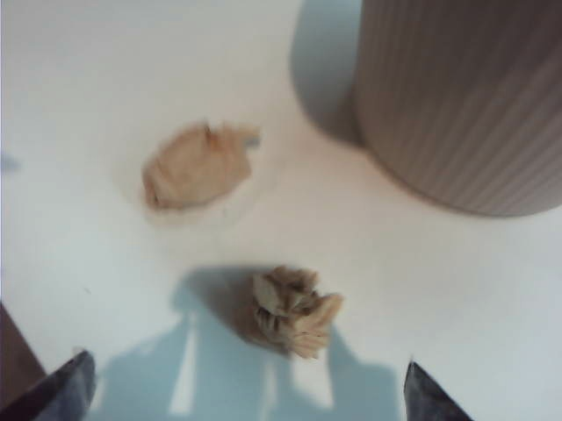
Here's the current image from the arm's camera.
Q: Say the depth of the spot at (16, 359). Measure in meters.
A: Somewhere near 0.241 meters.
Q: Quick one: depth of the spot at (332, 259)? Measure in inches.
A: I'd estimate 10.6 inches.
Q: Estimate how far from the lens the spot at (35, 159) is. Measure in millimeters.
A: It's about 311 millimeters away.
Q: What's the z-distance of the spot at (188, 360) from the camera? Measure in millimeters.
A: Depth: 241 millimeters.
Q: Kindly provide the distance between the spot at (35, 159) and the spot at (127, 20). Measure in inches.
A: Just about 6.5 inches.
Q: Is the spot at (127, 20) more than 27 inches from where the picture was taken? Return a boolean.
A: False
